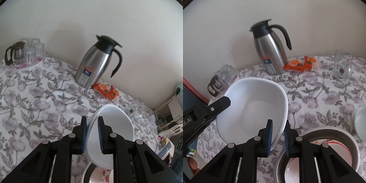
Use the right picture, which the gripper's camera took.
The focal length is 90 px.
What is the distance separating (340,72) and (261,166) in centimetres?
47.1

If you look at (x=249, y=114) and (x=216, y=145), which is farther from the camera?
(x=216, y=145)

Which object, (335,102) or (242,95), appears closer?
(242,95)

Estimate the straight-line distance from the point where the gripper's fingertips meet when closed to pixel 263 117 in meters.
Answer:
0.045

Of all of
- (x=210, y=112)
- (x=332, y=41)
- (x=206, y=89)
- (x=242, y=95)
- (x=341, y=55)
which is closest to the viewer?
(x=210, y=112)

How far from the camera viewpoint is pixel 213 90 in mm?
525

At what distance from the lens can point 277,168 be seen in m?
0.150

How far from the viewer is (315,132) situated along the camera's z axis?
180mm

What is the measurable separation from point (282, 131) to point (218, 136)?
43.7cm

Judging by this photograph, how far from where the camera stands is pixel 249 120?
163 mm

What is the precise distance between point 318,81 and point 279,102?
284 millimetres

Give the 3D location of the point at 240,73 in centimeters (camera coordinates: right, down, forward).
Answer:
(-25.3, -13.4, 59.8)

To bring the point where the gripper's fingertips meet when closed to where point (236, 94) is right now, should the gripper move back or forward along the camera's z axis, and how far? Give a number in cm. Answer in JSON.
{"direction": "forward", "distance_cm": 2.4}

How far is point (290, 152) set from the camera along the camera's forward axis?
0.058 m

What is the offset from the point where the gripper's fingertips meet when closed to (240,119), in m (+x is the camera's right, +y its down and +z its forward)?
(-0.073, 0.007, 0.033)

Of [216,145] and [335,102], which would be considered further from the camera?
[216,145]

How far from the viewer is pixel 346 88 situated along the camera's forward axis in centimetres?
26.4

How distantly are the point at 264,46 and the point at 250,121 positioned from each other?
0.307 metres

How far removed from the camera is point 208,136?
0.360 metres

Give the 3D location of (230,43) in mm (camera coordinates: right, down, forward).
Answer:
(-295, -333, 466)

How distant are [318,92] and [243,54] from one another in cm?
52.3

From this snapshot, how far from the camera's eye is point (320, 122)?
24.2cm

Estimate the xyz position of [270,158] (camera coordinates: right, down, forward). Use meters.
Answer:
(-0.013, 0.219, 0.221)

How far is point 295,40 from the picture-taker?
1.362 ft

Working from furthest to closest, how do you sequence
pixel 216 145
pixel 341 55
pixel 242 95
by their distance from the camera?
pixel 216 145
pixel 341 55
pixel 242 95

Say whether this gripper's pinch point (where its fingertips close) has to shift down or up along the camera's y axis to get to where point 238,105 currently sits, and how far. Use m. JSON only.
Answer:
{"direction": "up", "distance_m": 0.022}

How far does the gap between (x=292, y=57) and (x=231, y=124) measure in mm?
496
